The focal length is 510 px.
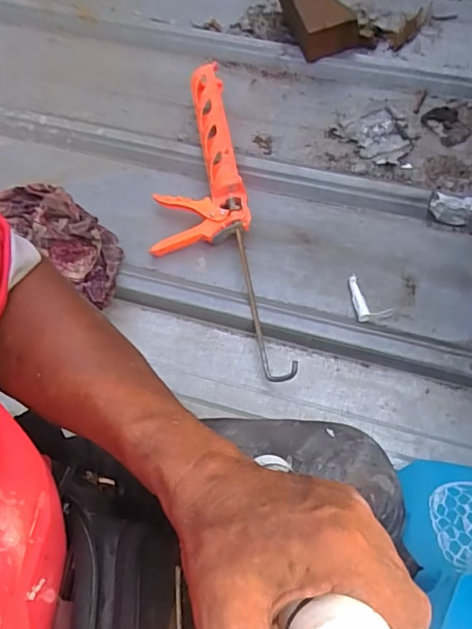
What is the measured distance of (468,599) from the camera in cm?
42.8

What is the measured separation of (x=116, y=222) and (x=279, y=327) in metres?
0.330

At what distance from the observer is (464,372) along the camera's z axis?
0.681 meters

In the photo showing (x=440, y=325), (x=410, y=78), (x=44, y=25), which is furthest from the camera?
(x=44, y=25)

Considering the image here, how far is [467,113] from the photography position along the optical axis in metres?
0.919

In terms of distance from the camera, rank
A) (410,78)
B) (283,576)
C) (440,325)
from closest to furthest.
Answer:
(283,576)
(440,325)
(410,78)

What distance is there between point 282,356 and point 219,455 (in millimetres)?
457

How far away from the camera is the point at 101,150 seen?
3.025 feet

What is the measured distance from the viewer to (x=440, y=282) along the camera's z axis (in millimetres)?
769

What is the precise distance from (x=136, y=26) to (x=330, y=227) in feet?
1.947

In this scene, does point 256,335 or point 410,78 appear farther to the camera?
point 410,78

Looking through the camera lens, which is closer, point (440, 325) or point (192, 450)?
point (192, 450)

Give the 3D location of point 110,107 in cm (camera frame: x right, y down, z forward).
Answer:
(-23.0, -37.8, 97.6)

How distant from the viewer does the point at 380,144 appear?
0.888 m

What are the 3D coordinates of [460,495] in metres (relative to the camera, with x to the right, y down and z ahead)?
(0.252, 0.203, 0.549)

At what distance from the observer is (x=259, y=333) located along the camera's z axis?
73.9 cm

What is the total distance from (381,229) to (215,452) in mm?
619

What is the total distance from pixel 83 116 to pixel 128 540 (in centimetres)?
81.2

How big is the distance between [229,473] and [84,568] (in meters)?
0.126

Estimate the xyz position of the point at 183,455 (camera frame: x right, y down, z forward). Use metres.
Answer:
(-0.029, 0.079, 0.280)

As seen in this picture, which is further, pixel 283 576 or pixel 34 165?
pixel 34 165

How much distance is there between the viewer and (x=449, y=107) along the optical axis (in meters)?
0.920

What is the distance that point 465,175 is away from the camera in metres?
0.851
